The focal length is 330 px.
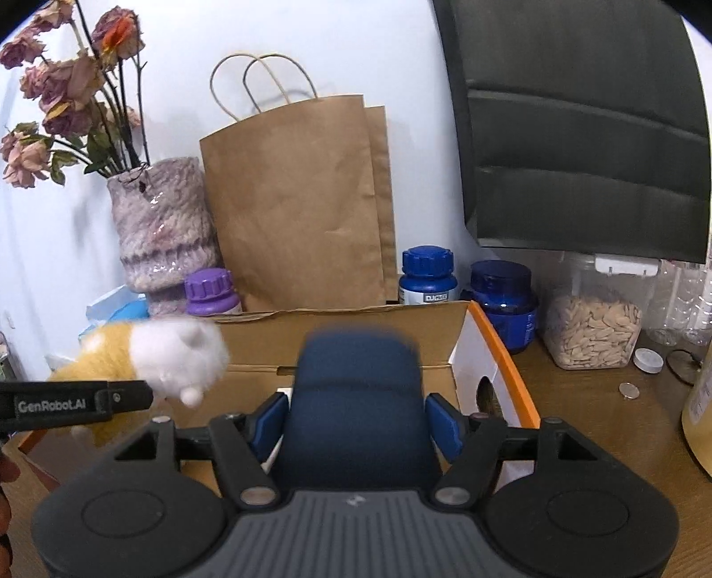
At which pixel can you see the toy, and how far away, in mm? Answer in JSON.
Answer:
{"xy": [174, 351], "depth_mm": 169}

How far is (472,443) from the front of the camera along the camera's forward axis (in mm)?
77

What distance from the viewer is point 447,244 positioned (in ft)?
1.182

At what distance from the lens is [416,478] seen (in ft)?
0.329

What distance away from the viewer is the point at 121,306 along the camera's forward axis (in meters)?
0.387

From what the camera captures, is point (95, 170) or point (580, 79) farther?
point (95, 170)

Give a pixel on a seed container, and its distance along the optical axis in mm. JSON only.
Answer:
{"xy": [596, 320], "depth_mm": 249}

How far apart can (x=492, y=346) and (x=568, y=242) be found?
109 mm

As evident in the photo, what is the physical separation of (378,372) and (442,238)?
0.267m

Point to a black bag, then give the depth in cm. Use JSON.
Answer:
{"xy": [578, 124], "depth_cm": 17.9}

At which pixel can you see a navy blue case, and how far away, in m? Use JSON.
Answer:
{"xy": [356, 400], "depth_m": 0.121}

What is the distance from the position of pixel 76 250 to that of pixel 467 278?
74.8cm

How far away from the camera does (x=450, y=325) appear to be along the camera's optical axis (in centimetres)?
28.9

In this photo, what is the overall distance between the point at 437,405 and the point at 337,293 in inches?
8.60

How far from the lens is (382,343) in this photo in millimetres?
151

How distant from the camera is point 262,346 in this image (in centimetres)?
31.9

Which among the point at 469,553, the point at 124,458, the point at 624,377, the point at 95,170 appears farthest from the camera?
the point at 95,170

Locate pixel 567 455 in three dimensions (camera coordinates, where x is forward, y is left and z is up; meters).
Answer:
(0.072, -0.058, -0.037)

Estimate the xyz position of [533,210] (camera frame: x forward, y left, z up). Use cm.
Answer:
(21.7, -13.5, 8.5)

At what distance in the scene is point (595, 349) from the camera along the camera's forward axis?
26.0cm

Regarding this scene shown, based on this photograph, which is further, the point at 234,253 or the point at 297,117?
the point at 234,253
